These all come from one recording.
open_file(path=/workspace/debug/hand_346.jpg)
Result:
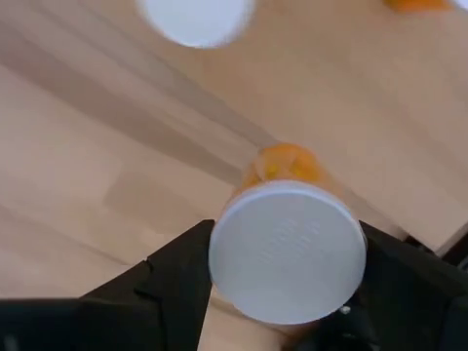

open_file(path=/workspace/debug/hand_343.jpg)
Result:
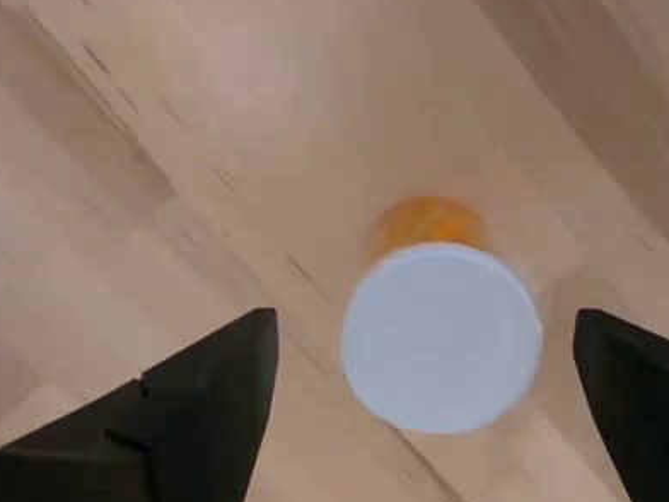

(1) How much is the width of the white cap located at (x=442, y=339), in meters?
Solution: 0.045m
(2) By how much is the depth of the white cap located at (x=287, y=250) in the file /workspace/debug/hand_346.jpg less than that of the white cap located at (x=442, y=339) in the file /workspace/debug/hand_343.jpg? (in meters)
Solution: 0.034m
